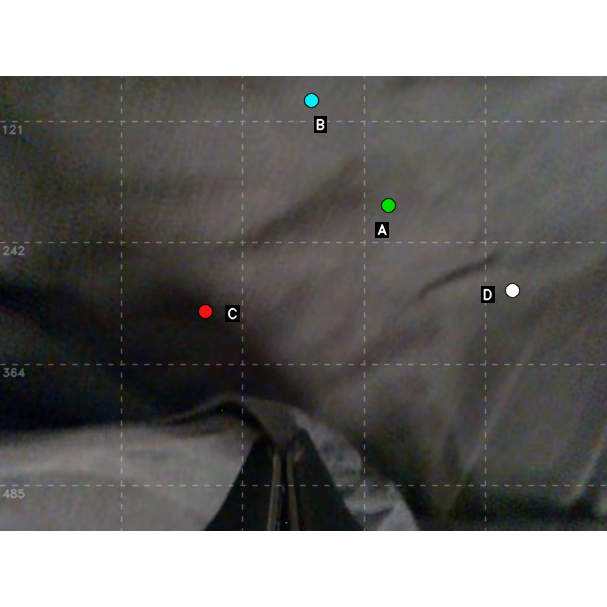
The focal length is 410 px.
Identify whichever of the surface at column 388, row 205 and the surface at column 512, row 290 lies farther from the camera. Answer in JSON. {"value": "surface at column 512, row 290"}
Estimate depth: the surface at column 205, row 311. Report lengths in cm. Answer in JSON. {"value_cm": 13.0}
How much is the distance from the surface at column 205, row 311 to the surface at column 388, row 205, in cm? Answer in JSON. {"value_cm": 7.4}
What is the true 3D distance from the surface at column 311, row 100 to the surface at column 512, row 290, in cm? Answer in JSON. {"value_cm": 11.4}
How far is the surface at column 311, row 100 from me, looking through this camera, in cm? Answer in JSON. {"value_cm": 12.9}
